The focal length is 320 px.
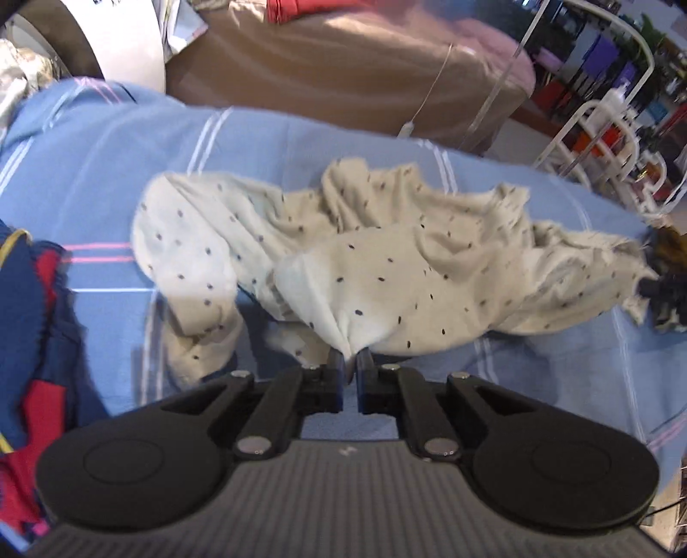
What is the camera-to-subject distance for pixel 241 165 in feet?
1.059

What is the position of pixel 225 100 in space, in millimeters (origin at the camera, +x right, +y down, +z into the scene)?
(-430, -621, 945)

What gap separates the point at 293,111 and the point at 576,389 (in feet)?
3.737

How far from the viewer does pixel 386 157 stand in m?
0.387

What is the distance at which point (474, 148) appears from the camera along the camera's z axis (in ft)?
4.653

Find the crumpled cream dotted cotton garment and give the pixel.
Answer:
(387, 258)

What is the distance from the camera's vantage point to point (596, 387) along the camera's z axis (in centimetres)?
32.0

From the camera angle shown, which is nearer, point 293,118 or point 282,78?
point 293,118

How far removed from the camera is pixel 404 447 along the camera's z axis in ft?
0.196

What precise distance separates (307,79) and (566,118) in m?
2.633

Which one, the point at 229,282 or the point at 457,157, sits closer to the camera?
the point at 229,282

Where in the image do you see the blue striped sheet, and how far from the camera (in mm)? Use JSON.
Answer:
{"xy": [129, 172], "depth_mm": 281}

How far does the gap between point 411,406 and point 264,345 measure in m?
0.200

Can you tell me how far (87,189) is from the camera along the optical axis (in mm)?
257

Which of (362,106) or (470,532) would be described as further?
(362,106)

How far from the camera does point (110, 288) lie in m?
0.232

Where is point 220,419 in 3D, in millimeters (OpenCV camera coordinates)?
(-31, 35, 68)

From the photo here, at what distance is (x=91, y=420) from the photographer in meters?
0.170

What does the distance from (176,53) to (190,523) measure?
3.487 feet
